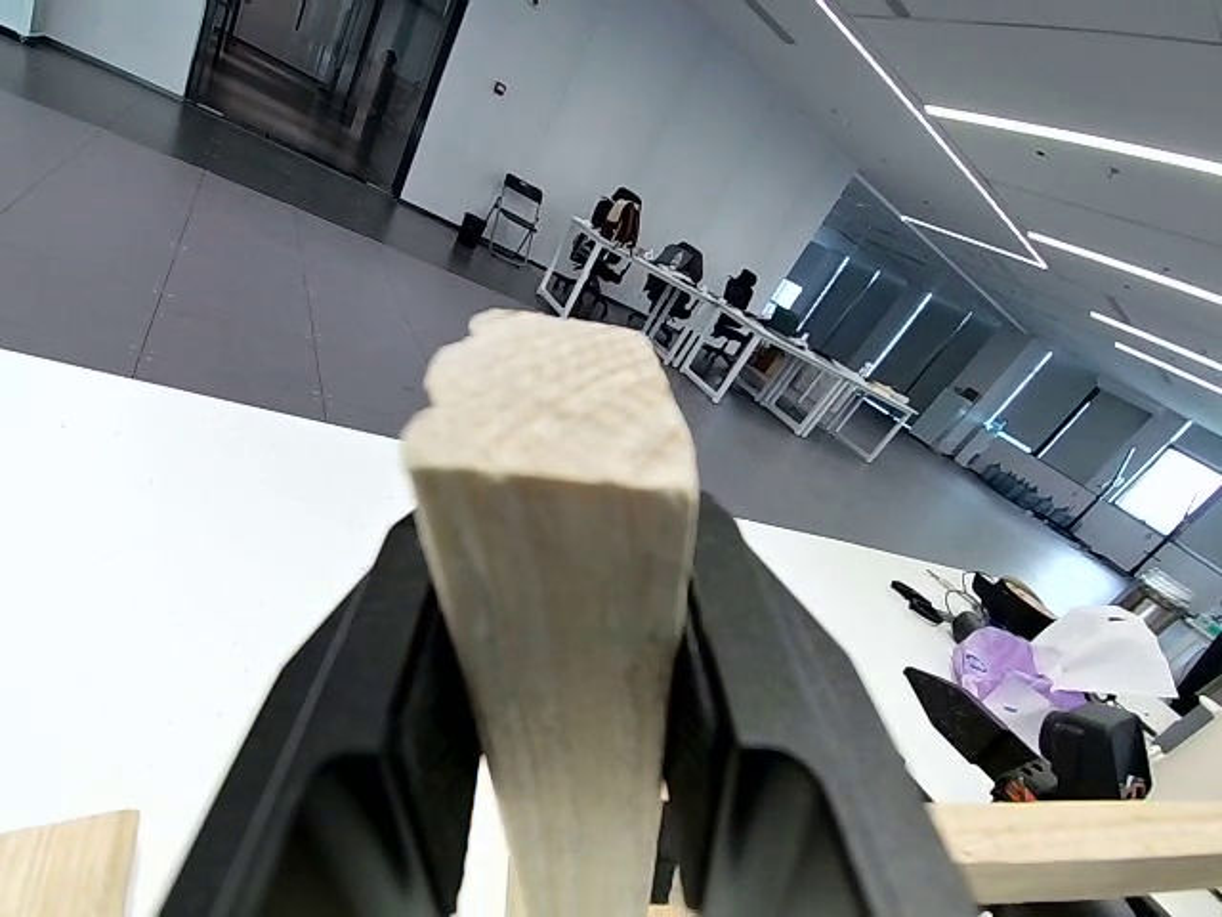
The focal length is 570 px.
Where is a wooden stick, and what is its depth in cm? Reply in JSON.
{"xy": [579, 583], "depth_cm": 5.9}
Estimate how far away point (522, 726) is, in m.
0.07
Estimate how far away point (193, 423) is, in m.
0.37
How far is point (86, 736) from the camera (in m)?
0.21
